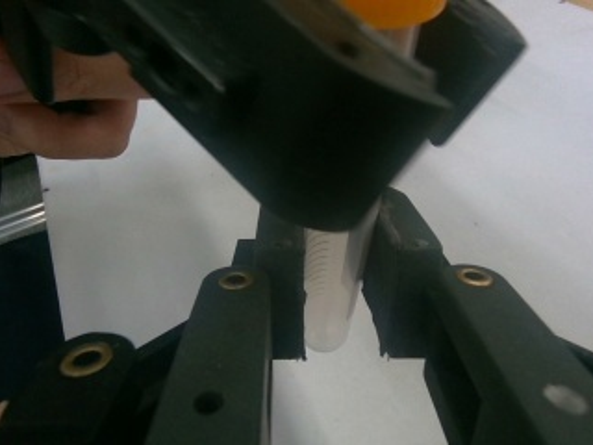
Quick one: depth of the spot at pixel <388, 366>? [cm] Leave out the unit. 17.1
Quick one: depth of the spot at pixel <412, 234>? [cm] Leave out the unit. 8.0
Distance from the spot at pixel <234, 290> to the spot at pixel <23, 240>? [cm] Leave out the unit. 30.2
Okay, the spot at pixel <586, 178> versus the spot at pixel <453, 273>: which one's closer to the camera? spot at pixel <453, 273>
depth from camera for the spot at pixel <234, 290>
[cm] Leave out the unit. 7.0
